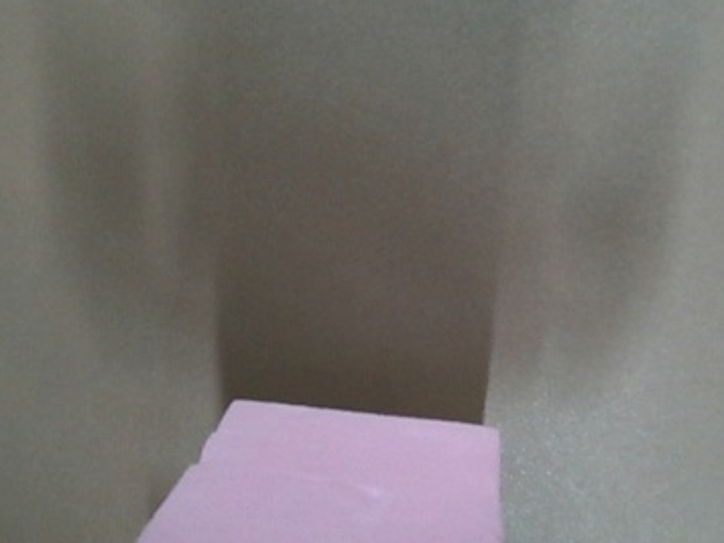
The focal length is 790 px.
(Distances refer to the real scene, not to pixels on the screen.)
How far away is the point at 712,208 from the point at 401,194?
0.230 feet

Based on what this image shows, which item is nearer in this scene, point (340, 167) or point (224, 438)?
point (224, 438)

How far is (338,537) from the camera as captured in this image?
0.123 m

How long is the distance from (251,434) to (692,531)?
0.376 feet

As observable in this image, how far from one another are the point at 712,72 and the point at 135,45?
130 millimetres

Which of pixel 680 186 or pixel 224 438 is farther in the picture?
pixel 680 186

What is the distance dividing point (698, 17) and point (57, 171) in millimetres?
151

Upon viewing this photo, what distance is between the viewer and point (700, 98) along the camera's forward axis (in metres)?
0.171

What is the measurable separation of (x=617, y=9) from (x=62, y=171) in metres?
0.134

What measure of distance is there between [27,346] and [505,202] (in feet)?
0.420

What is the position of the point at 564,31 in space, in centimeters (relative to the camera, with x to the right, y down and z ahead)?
(4.4, -5.2, 17.3)

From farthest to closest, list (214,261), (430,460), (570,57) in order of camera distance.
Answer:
(214,261)
(570,57)
(430,460)

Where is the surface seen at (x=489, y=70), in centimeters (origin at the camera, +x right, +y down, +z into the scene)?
(2.8, -4.4, 17.6)

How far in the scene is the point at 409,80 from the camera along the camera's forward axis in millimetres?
179

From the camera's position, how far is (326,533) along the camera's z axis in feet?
0.406

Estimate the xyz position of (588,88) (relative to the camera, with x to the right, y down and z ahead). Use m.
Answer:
(0.050, -0.040, 0.174)

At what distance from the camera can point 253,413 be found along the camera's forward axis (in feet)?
0.542

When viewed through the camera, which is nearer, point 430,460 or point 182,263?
point 430,460

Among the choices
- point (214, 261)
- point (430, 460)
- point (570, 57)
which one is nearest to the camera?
point (430, 460)

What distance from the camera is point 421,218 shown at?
0.185 metres

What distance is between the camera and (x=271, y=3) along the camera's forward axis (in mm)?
181

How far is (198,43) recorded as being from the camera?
185 millimetres

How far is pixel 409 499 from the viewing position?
13.8 centimetres
